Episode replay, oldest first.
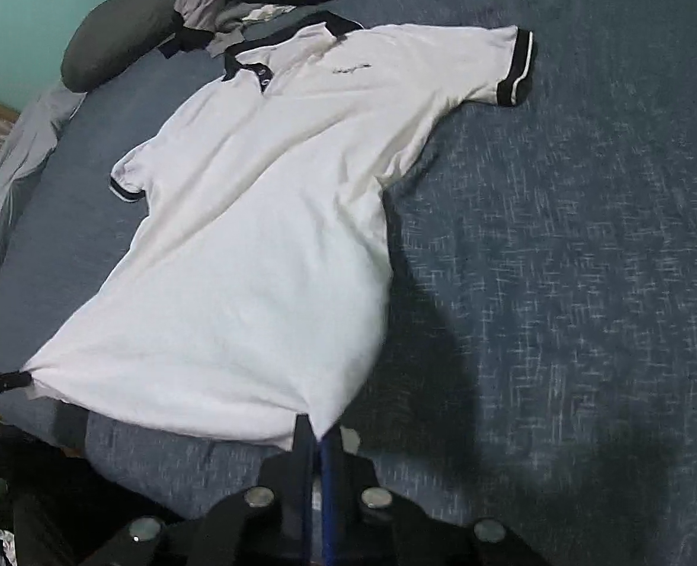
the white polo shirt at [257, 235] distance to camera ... 14 in
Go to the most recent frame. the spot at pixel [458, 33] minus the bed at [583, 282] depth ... 6 in
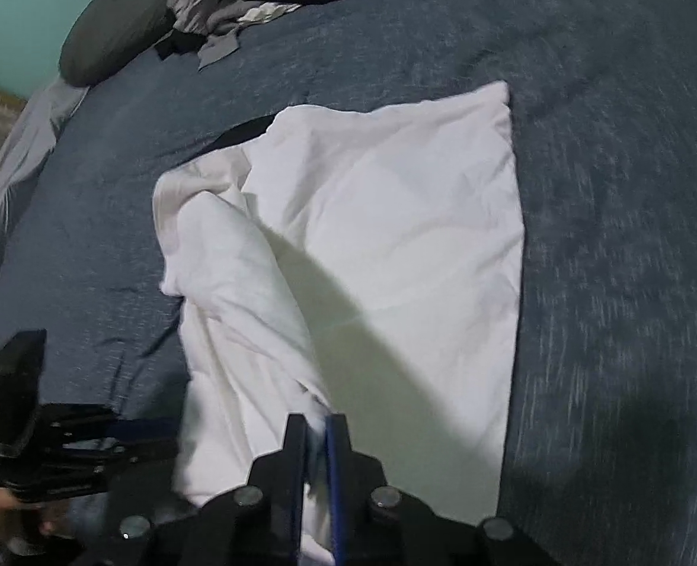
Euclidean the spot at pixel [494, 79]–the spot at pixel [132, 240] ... 18 in
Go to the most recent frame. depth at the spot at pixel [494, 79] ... 11 in
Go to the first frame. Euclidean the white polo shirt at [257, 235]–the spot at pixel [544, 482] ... 13 in
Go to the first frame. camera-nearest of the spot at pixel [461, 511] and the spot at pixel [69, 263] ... The spot at pixel [461, 511]
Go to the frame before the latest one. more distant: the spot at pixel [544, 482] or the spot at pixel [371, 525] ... The spot at pixel [544, 482]
